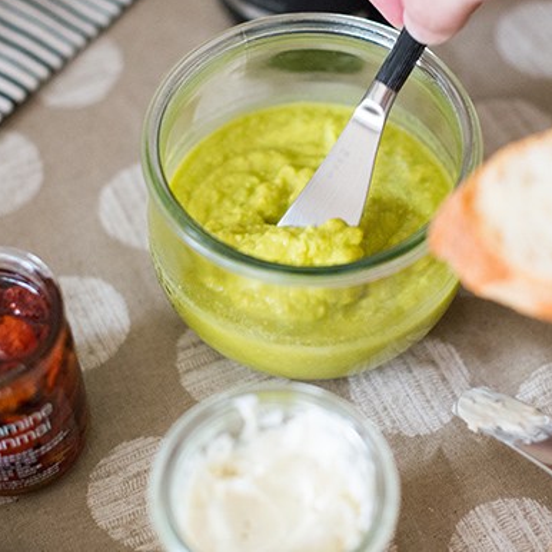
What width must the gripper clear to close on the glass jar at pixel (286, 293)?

0.108 meters

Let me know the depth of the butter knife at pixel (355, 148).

0.550 meters

